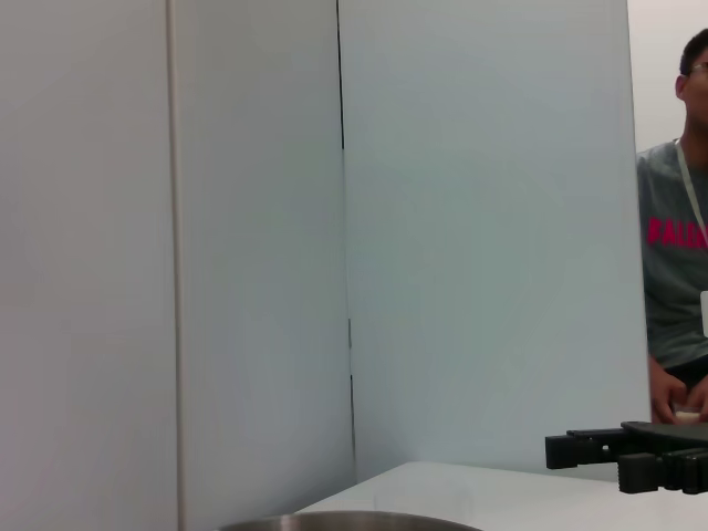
The front-to-back separation from the spot at [656, 498] back to the bystander at [677, 221] is 16.4 in.
The vector from the bystander at [677, 221] to the spot at [656, 498] has a length of 22.6 in.
The range from the camera to the spot at [257, 326] is 29.0 in.
The spot at [247, 368] is at a depth of 28.1 in.
The 3D distance between the spot at [680, 334] and the spot at [267, 410] comes to 31.0 in.
In the comparison between the spot at [477, 207] and the spot at [680, 334], the closer to the camera is the spot at [477, 207].
